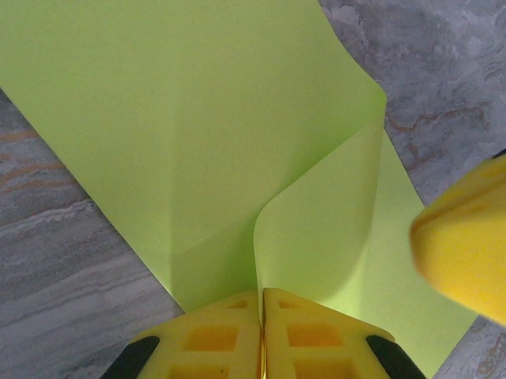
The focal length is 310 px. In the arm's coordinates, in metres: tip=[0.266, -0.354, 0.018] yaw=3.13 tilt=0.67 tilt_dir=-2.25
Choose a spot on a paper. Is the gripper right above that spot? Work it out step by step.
Paper: pixel (186, 110)
Where the gripper would land: (258, 305)
Offset right in the picture: about -0.024 m
Offset up in the picture: about 0.057 m
Picture right, in the arm's axes = (cos(yaw), sin(yaw)) = (cos(3.13), sin(3.13)) = (-1.000, 0.012)
Picture up, in the arm's axes = (-sin(yaw), cos(yaw)) = (-0.012, -1.000)
Move = offset right * picture right + offset up * picture up = -0.024 * (-1.000, 0.012) + 0.057 * (-0.012, -1.000) = (0.023, -0.057) m
Goal = tip + move = (0.266, -0.354) + (0.023, -0.057) = (0.289, -0.411) m
Length of the move = sqrt(0.023^2 + (-0.057)^2) = 0.061 m
Lined up (within 0.02 m)? 0.061 >= 0.02, so no
